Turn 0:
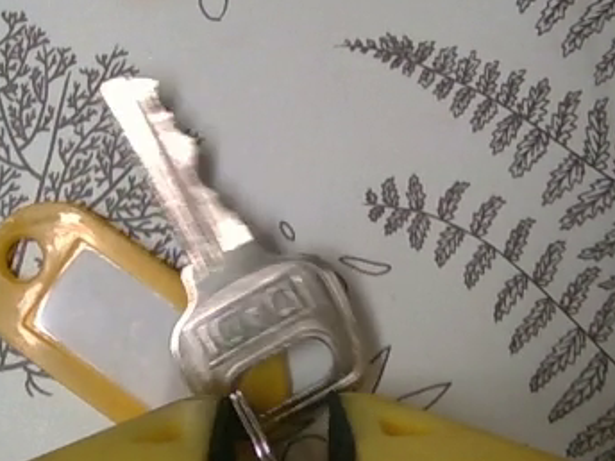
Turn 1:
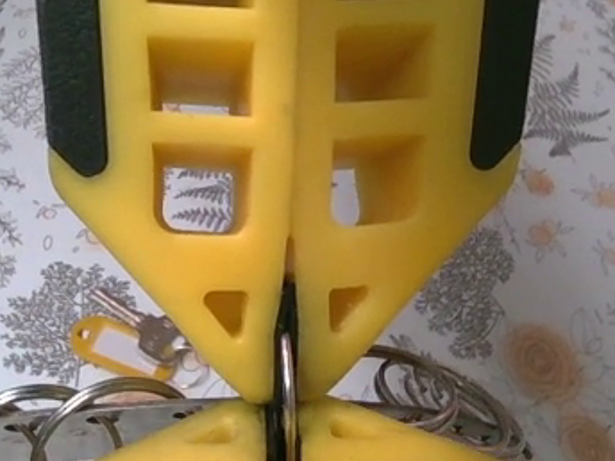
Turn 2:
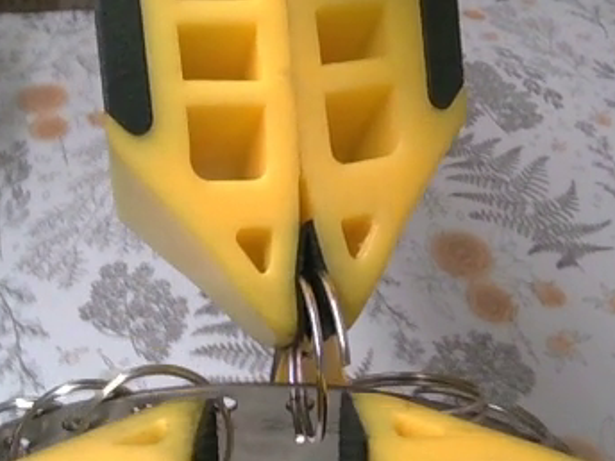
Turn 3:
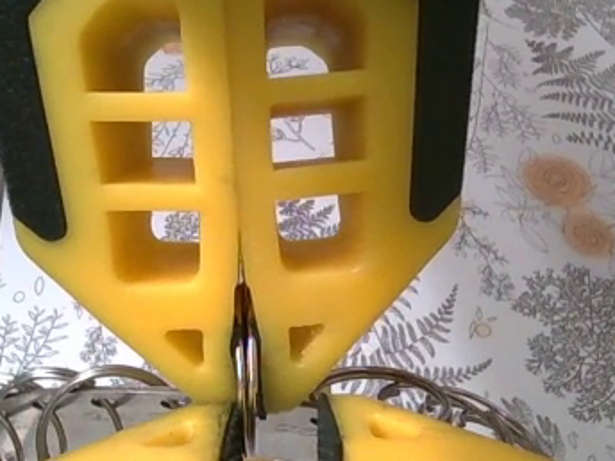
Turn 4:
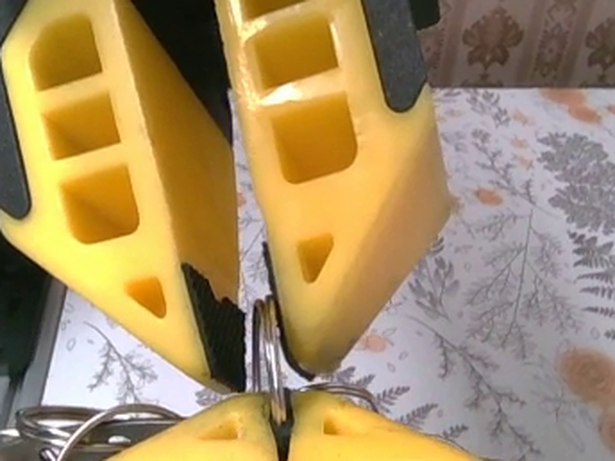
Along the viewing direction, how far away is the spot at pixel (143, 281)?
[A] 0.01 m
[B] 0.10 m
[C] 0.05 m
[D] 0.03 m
B
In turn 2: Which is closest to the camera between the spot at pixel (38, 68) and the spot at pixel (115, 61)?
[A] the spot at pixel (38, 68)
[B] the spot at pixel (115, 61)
B
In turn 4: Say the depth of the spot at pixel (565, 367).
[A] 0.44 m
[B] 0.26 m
A
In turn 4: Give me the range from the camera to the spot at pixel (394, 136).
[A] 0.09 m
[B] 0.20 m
A
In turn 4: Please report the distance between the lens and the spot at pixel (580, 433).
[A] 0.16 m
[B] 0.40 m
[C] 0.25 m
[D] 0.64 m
B
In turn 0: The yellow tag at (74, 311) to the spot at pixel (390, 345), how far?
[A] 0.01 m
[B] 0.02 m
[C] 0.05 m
C
